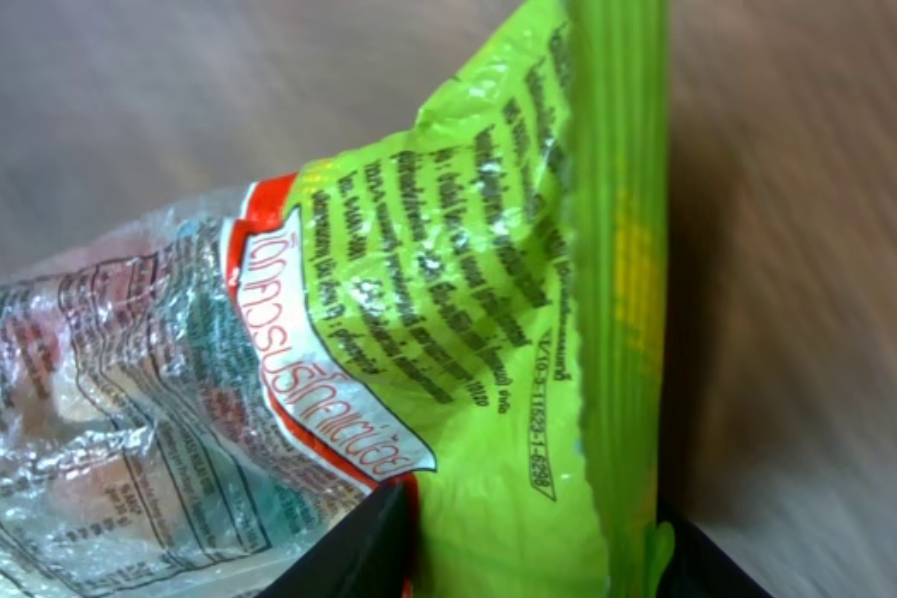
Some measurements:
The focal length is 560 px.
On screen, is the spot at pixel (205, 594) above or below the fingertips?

Below

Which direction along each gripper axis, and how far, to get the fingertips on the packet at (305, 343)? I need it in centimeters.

Left 3.0 cm, up 3.4 cm and back 0.3 cm

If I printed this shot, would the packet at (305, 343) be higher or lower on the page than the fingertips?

Higher

